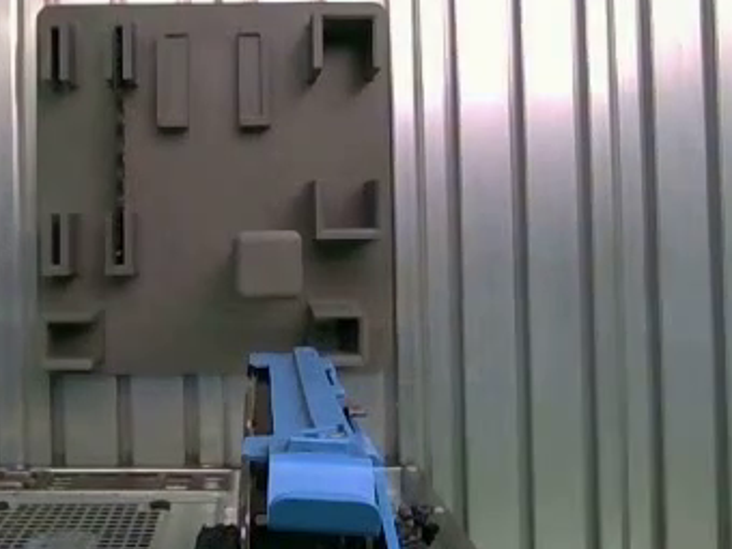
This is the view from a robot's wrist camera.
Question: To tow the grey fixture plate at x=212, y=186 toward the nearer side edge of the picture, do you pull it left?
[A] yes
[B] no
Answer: [A]

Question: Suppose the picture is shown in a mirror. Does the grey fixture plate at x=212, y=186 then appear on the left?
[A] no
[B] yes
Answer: [A]

